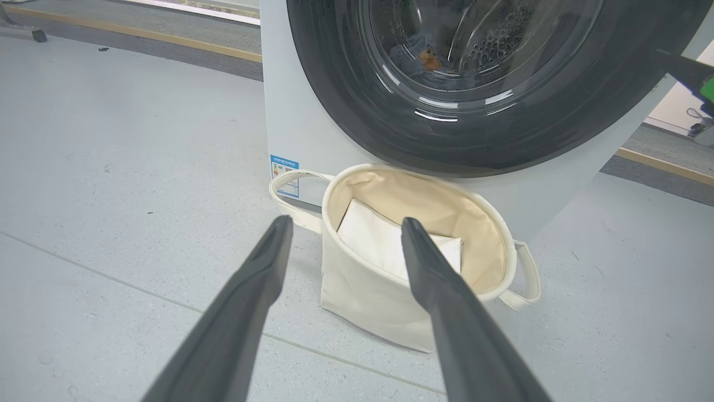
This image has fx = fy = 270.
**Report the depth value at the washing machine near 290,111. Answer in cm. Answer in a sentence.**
It's about 51.7 centimeters away.

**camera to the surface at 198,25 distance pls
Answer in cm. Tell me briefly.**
About 129.7 centimeters.

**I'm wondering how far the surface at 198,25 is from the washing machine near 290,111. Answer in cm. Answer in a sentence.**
It comes to 120.3 centimeters.

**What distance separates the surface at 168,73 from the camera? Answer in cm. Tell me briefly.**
Around 117.8 centimeters.

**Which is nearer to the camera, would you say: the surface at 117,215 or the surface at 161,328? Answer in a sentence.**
The closer one is the surface at 161,328.

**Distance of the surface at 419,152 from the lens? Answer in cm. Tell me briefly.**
Depth: 45.9 centimeters.

